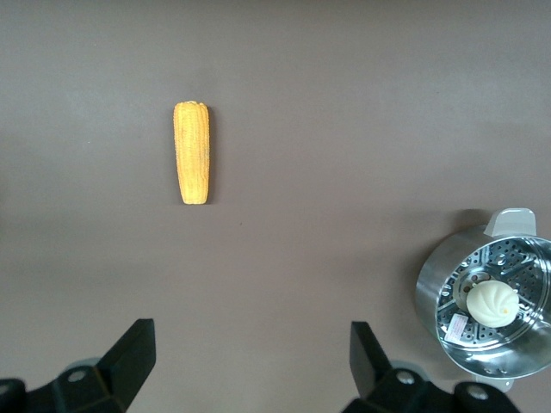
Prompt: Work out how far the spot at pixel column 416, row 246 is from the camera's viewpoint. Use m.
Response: 0.574 m

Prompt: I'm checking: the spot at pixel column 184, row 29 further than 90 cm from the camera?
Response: No

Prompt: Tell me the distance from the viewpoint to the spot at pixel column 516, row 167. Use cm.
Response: 55.0 cm

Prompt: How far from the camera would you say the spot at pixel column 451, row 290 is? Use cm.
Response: 58.4 cm

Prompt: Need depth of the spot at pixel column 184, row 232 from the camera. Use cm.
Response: 56.4 cm

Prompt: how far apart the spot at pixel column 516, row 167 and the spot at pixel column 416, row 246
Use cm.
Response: 21.0 cm

